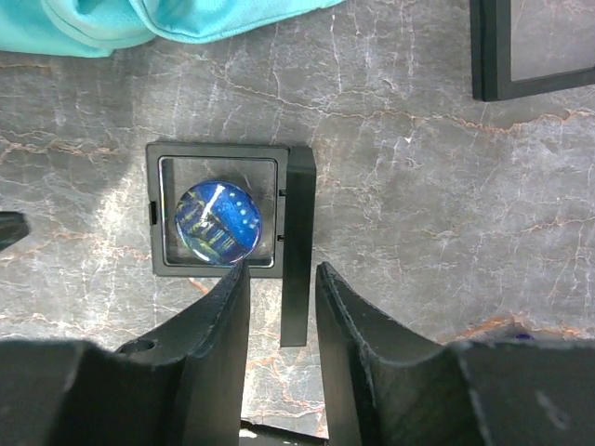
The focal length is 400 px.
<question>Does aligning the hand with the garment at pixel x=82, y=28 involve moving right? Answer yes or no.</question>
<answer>no</answer>
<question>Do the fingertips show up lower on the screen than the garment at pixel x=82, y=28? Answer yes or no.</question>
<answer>yes</answer>
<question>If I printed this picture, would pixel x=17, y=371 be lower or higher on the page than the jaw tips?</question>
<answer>lower</answer>
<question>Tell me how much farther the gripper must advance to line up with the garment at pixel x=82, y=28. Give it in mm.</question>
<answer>67 millimeters</answer>
